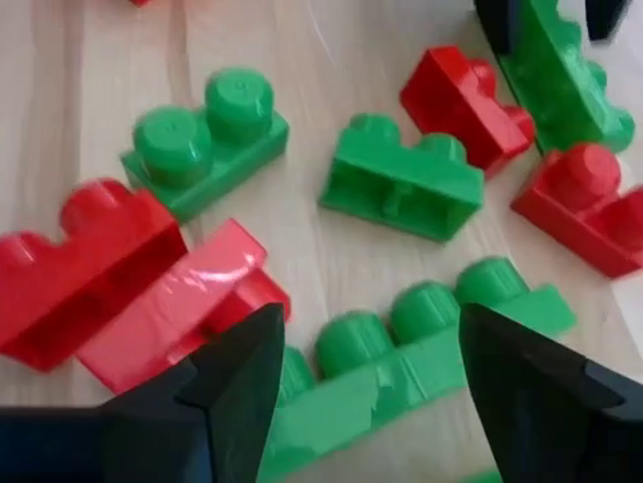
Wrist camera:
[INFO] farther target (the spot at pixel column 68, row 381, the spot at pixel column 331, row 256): the spot at pixel column 331, row 256
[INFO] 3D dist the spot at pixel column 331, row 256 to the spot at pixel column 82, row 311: 3.7 in
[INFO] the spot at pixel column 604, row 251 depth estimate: 7.8 in
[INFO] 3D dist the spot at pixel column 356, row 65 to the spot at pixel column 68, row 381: 7.7 in
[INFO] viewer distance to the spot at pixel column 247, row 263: 5.8 in
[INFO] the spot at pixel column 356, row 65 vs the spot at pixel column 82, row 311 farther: the spot at pixel column 356, row 65
